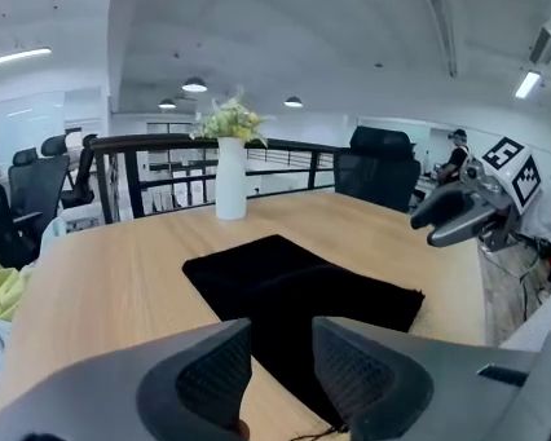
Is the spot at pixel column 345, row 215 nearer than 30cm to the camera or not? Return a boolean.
False
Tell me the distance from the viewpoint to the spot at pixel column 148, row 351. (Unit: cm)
~6cm
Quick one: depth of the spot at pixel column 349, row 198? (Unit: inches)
~37in
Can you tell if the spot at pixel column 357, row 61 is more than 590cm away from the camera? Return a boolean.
False
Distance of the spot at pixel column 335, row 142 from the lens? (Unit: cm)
~560cm
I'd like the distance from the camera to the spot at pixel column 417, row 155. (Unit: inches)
~182in
